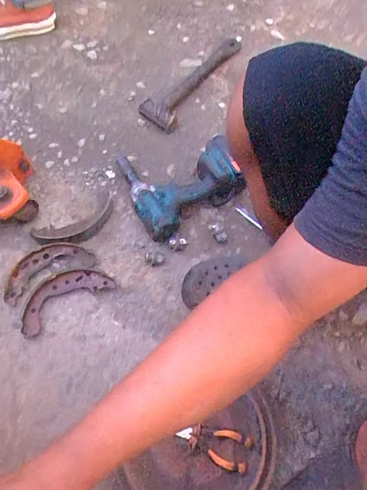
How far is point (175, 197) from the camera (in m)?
0.699
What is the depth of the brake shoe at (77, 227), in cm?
73.3
